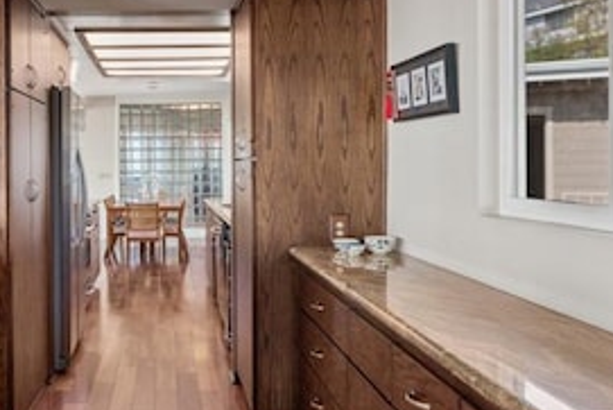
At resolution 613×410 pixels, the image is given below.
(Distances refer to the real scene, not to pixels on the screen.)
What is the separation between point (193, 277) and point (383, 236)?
4.66m

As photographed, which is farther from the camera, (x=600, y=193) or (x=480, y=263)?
(x=480, y=263)

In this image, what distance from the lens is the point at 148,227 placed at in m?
8.77

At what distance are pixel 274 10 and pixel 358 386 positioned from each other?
72.4 inches

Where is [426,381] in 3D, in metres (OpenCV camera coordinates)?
(0.26, 0.40, 1.65)

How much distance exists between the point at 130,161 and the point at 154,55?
4443 millimetres

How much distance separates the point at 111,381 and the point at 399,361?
2572 millimetres

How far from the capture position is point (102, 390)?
373 centimetres

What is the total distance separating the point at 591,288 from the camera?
1887mm

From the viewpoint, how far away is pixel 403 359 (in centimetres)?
179

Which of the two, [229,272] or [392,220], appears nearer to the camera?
[392,220]

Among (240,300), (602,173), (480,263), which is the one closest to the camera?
(602,173)

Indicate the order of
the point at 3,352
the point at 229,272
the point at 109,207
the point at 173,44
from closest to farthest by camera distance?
1. the point at 3,352
2. the point at 229,272
3. the point at 173,44
4. the point at 109,207

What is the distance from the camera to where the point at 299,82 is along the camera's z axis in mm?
3233

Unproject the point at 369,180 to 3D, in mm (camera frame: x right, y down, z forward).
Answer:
(278, -128, 3342)

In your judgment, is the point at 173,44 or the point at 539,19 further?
the point at 173,44

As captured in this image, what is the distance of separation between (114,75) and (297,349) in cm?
559

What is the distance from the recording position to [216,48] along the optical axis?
19.9 ft

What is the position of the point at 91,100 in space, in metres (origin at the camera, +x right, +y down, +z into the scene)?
(-3.47, -1.68, 10.19)

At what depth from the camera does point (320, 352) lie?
2716 mm

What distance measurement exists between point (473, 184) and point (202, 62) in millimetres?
4904

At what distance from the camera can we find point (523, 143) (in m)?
2.41

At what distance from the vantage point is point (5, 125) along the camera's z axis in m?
2.96
